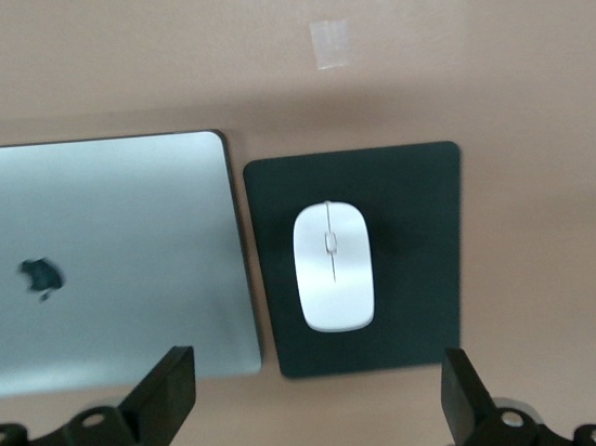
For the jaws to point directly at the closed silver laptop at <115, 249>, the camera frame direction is up.
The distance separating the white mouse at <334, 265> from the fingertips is 16.2 cm.
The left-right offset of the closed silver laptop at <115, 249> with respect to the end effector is 16.3 cm to the left.
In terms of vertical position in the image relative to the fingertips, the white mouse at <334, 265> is further up.
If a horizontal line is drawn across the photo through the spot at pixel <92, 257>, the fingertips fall below it.
